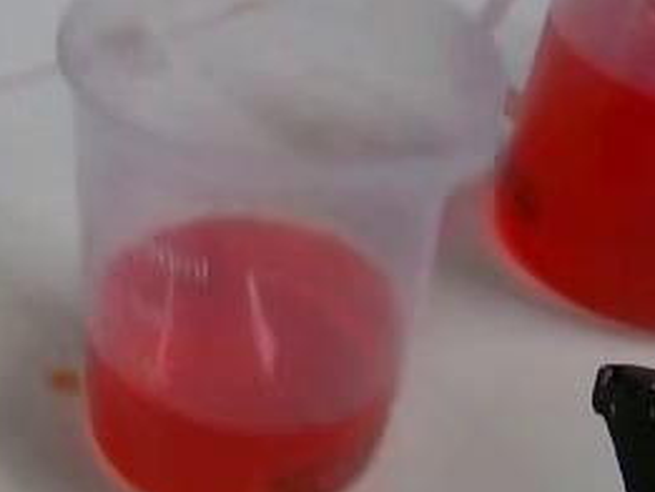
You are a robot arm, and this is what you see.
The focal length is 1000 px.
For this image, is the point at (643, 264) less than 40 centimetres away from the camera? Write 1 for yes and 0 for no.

1

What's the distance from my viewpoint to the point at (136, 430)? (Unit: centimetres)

18.6 centimetres

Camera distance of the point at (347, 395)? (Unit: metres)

0.182 metres

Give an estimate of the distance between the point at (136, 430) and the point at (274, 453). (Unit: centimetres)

2.7 centimetres

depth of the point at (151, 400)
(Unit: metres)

0.179 metres

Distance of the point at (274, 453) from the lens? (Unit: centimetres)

18.2 centimetres

